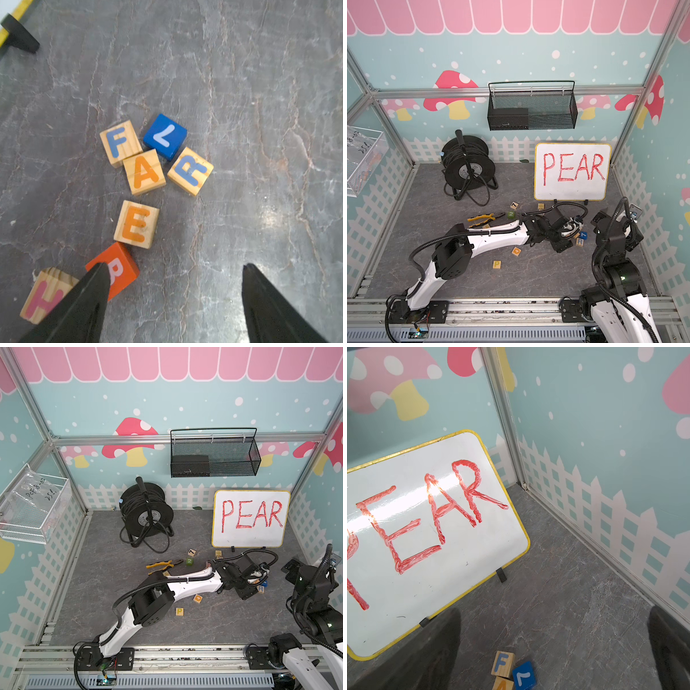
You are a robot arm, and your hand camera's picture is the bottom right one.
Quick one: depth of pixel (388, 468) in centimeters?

39

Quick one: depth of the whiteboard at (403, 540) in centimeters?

40

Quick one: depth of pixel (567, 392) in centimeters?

33

